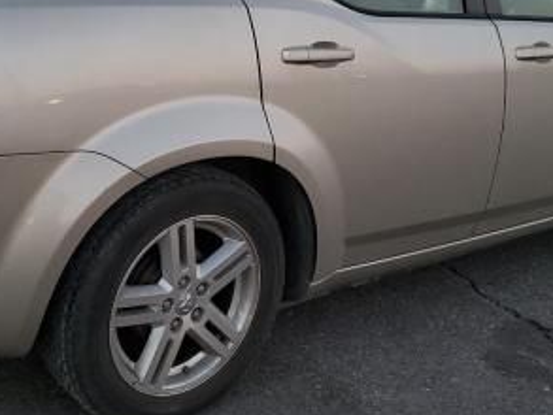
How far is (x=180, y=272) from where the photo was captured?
2774 mm

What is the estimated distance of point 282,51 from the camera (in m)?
2.85

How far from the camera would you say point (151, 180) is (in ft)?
8.61

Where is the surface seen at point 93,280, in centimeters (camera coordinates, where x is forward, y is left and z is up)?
(256, 46, -18)

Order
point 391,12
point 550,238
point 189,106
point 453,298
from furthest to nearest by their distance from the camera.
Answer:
point 550,238, point 453,298, point 391,12, point 189,106

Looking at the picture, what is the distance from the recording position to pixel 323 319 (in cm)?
366

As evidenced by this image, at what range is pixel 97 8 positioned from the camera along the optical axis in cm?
251

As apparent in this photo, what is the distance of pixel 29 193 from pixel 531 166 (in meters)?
2.02

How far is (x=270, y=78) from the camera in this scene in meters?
2.82

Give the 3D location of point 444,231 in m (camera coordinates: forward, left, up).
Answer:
(3.57, -0.57, -0.08)

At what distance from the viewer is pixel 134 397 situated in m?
2.77

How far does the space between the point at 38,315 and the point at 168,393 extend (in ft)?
1.62

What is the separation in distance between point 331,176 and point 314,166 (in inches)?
3.4

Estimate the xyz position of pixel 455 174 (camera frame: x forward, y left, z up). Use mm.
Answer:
(3461, -593, 112)

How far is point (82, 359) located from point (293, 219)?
0.78m

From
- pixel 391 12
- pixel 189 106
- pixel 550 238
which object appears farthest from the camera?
pixel 550 238

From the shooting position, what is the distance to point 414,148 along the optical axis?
3.28 meters

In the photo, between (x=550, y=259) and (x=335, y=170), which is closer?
(x=335, y=170)

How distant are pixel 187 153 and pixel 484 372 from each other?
1357mm

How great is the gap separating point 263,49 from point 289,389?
41.2 inches

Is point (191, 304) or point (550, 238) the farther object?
point (550, 238)

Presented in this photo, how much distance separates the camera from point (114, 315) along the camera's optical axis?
2.66 meters
